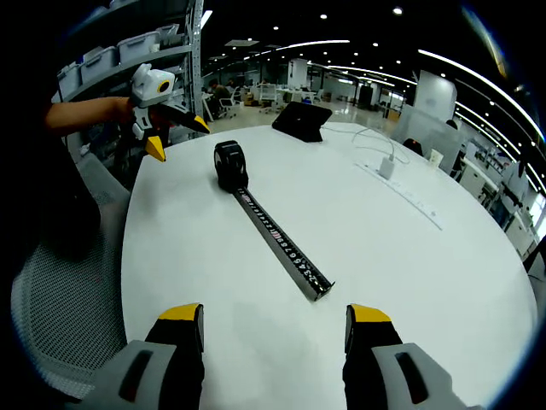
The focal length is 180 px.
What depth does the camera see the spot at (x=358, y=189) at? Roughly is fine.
Its depth is about 37 cm.
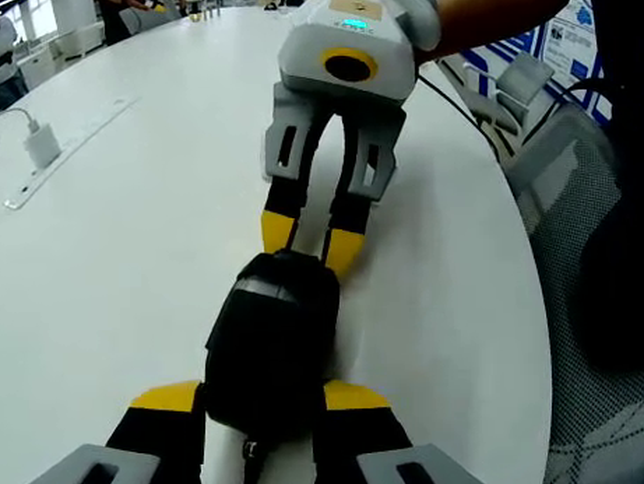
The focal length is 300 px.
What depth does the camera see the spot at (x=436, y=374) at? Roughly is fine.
Its depth is about 18 cm.
